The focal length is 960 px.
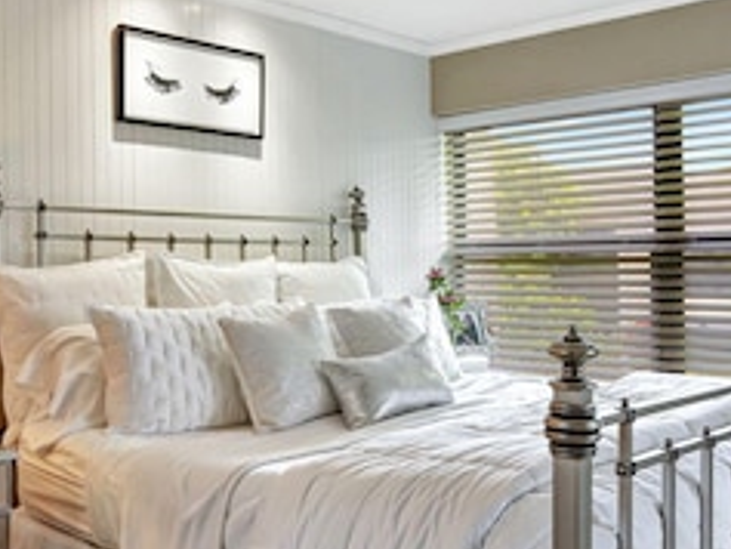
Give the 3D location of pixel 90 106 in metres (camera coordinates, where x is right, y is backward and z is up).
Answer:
(-1.12, -3.84, 0.68)

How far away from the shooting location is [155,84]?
4064mm

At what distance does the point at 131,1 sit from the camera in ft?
13.1

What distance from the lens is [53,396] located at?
10.0 feet

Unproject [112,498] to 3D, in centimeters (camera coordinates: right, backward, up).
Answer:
(-73, -270, -64)

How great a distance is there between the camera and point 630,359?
16.0 ft

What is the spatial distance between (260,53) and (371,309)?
1.70 m

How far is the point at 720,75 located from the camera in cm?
455

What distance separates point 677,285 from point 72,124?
114 inches

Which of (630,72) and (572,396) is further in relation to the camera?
(630,72)

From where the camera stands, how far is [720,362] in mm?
4600

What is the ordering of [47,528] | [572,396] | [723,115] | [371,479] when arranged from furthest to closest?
[723,115], [47,528], [371,479], [572,396]

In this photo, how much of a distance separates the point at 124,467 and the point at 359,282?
1.88 m

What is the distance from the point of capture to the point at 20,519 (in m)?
3.11

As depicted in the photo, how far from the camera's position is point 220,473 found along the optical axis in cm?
244

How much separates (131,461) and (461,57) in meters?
3.54

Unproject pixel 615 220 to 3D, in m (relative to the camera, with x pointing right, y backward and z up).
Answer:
(1.24, -4.98, 0.27)

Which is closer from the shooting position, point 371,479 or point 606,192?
point 371,479

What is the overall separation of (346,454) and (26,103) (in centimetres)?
208

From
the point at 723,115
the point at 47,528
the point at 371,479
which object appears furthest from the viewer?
the point at 723,115

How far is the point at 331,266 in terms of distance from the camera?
4.30m

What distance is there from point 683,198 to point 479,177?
1.21 meters
